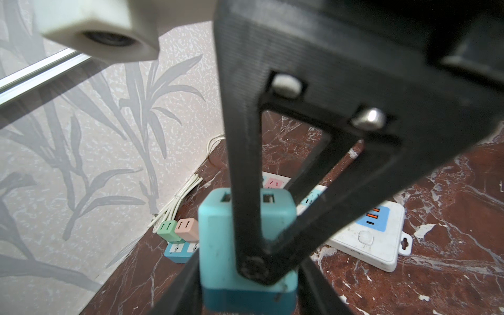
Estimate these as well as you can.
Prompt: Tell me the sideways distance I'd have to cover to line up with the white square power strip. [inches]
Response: Right by 6.1 inches

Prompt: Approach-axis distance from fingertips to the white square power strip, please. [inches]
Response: 3.6 inches

